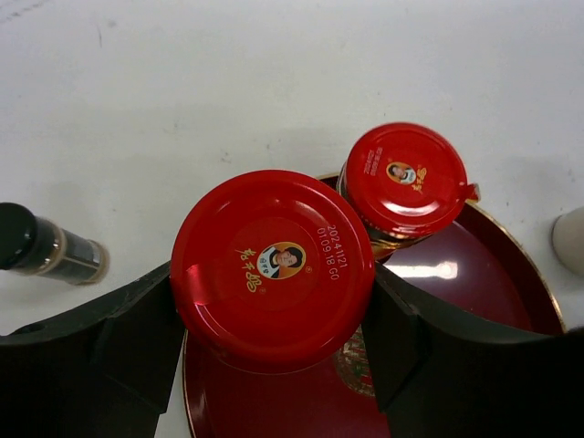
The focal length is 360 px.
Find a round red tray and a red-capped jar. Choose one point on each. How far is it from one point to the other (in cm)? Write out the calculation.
Round red tray: pixel (471, 265), depth ≈ 31.5 cm
Red-capped jar: pixel (272, 260), depth ≈ 11.4 cm
Offset in the image plane ≈ 17.2 cm
Depth offset = 31.5 − 11.4 = 20.1 cm
Straight-line distance = √(offset in the image plane² + depth offset²) = √(17.2² + 20.1²) = 26.5 cm
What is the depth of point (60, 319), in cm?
8.1
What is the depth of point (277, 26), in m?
0.383
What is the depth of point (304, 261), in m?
0.114
